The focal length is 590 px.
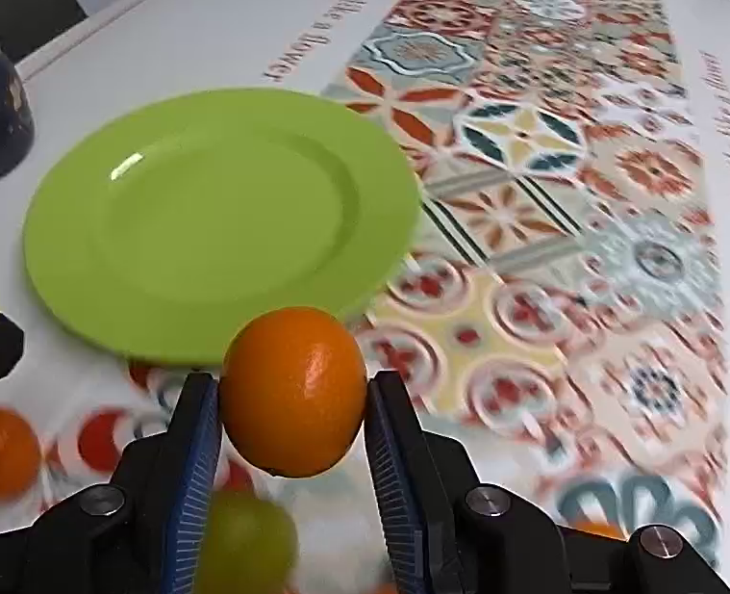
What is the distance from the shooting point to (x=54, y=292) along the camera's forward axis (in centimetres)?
26.2

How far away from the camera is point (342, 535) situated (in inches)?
8.57

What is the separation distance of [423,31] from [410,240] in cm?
29.5

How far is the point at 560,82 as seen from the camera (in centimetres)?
44.9

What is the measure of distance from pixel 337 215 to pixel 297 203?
0.025m

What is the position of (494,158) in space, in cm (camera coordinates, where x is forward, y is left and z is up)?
(37.5, -8.6, 8.8)

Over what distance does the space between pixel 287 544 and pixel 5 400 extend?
0.159 metres

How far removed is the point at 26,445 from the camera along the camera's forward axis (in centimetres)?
20.5

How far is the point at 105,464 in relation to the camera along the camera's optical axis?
0.228 metres

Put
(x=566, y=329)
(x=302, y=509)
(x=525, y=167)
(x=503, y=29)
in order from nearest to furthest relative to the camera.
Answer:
1. (x=302, y=509)
2. (x=566, y=329)
3. (x=525, y=167)
4. (x=503, y=29)

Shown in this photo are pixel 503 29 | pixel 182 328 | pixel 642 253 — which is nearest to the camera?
pixel 182 328

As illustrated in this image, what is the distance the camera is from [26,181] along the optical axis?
34.5 cm

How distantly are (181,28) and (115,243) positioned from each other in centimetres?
29.6

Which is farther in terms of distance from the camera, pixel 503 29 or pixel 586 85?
pixel 503 29

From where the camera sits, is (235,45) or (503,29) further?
(503,29)

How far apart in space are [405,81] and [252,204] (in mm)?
183

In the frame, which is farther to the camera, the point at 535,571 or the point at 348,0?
the point at 348,0

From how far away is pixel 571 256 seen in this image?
320mm

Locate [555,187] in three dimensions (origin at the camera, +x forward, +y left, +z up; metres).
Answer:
(0.358, -0.121, 0.066)

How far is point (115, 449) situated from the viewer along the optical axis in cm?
23.3

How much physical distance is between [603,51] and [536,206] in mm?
261

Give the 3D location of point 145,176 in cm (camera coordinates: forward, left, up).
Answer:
(34.0, 13.4, 7.2)

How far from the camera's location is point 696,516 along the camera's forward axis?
0.221 meters
